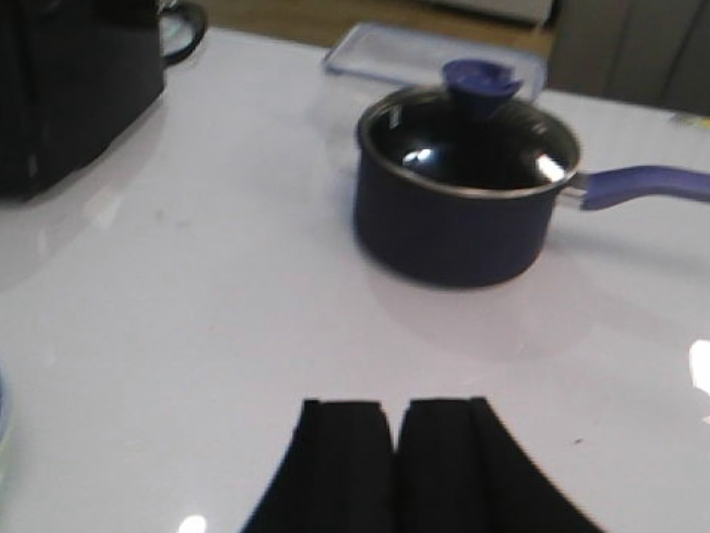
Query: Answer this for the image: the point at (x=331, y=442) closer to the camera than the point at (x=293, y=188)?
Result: yes
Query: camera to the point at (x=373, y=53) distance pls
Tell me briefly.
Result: Its depth is about 27.8 in.
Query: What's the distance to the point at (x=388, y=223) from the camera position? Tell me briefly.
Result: Somewhere near 21.7 in.
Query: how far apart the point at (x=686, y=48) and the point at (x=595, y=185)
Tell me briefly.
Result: Around 43.6 in.
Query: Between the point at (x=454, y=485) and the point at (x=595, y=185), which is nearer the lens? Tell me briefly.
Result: The closer one is the point at (x=454, y=485).
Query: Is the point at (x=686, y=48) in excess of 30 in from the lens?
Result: yes
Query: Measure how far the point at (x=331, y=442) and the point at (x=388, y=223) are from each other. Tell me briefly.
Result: Close to 17.8 in.
